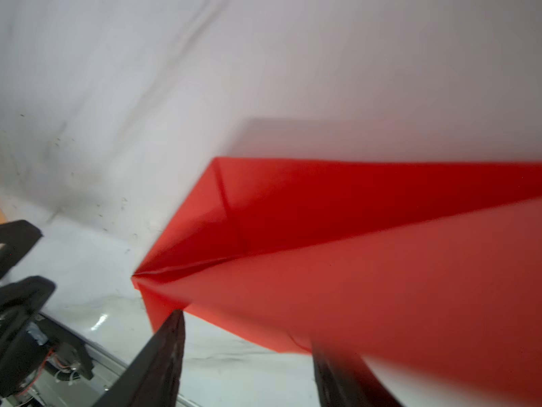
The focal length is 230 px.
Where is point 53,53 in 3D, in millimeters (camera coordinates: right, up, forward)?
(-112, 72, 101)

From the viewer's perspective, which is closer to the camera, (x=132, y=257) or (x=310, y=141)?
(x=310, y=141)

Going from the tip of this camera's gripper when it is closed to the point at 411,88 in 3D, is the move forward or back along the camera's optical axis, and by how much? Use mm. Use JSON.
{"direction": "back", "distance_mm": 28}

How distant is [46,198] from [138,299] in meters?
0.105

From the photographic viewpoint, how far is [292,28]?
0.227ft

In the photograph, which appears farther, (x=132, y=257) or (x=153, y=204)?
(x=132, y=257)

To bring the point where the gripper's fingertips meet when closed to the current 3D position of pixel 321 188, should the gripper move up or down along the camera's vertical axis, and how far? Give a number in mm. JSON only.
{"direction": "up", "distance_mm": 52}

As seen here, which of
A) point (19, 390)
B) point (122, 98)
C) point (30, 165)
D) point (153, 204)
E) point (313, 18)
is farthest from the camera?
point (19, 390)

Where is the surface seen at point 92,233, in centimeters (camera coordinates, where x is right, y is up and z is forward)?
(-13.3, -2.1, 15.7)

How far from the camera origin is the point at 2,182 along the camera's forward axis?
17.7cm

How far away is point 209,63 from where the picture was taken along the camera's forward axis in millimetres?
80

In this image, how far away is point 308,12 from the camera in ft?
0.218

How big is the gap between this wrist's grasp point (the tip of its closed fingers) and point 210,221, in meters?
0.045

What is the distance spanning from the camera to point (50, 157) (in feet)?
0.449

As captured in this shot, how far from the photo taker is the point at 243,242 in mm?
109

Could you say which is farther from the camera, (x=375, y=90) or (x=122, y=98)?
(x=122, y=98)

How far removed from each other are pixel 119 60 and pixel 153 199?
0.209 feet

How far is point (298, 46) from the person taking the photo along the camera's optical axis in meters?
0.071

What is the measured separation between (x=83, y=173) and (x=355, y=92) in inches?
6.20

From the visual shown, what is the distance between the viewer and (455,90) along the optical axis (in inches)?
2.58

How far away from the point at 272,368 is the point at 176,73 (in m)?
0.161

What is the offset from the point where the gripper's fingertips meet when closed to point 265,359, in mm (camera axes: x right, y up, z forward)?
(8, -44, 49)

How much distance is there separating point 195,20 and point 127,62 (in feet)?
0.126

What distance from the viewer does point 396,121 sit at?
0.072 m

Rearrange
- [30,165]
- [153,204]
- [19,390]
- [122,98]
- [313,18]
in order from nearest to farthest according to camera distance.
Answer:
1. [313,18]
2. [122,98]
3. [153,204]
4. [30,165]
5. [19,390]

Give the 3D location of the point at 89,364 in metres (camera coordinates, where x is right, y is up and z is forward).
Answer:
(-0.240, -0.199, 0.283)
